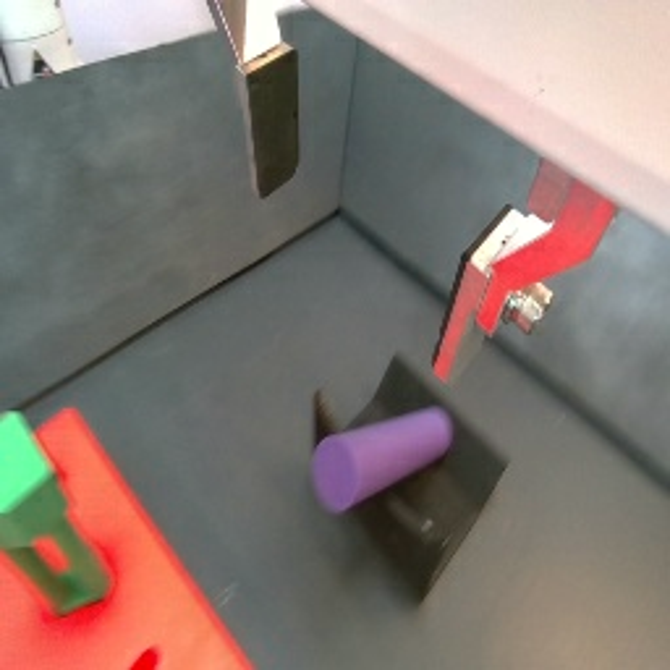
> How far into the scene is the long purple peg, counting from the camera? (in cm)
25.6 centimeters
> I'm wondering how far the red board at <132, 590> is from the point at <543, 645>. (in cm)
28.0 centimeters
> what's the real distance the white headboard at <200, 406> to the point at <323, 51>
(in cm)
I can't find the white headboard in this picture.
